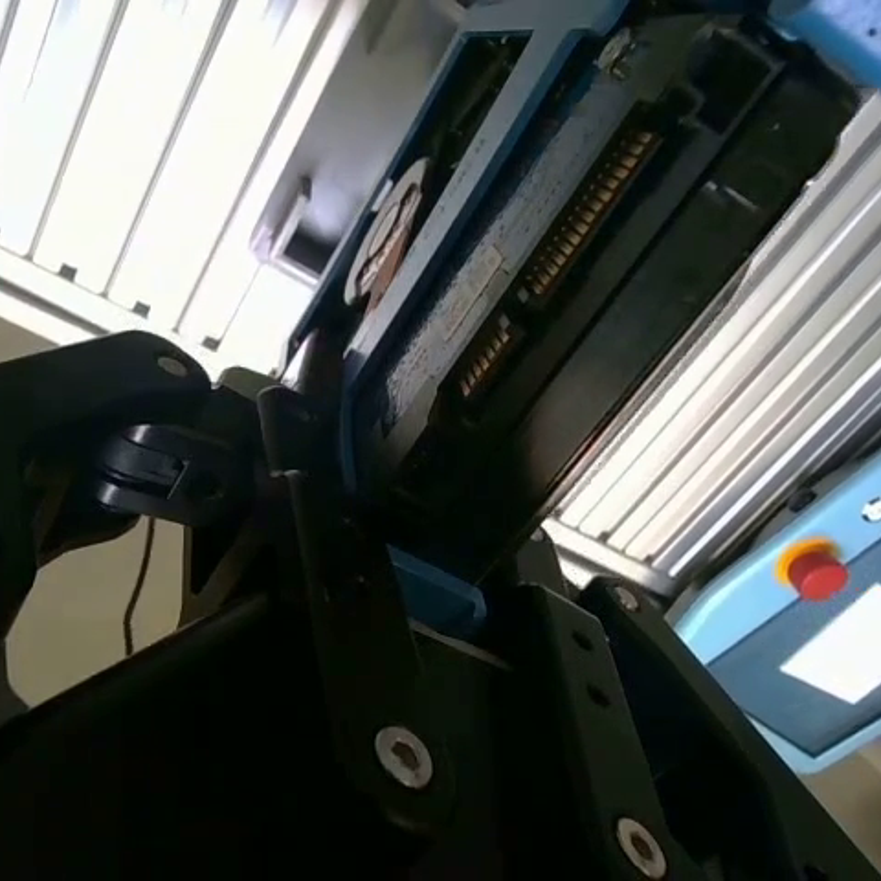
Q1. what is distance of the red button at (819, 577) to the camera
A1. 41.4 centimeters.

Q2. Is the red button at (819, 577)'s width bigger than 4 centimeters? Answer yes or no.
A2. No.

